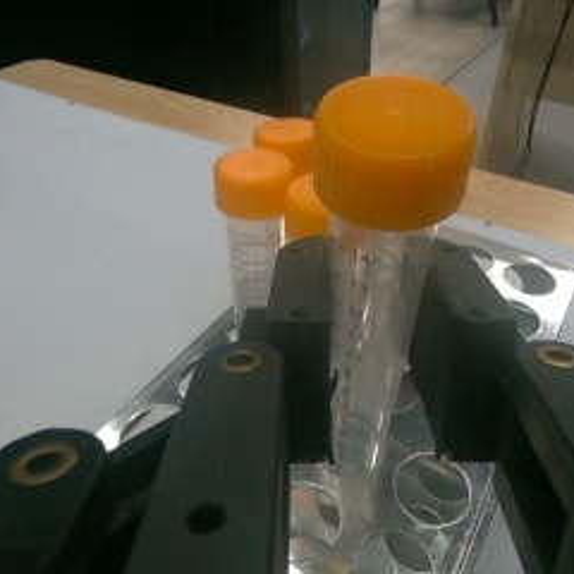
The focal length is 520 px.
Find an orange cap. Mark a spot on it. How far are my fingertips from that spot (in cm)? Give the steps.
Where the fingertips would meet: pixel (373, 317), depth ≈ 11.2 cm
Orange cap: pixel (393, 123), depth ≈ 6.3 cm
Forward = object depth − fingertip depth = 6.3 − 11.2 = -4.9 cm
Right of the fingertips ≈ -0.1 cm
Down from the fingertips ≈ -2.7 cm
Distance = √(forward² + right² + down²) = √((-4.9)² + (-0.1)² + (-2.7)²) = 5.6 cm
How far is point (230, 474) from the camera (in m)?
0.054
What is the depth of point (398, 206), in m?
0.066
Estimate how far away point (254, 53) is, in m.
1.511
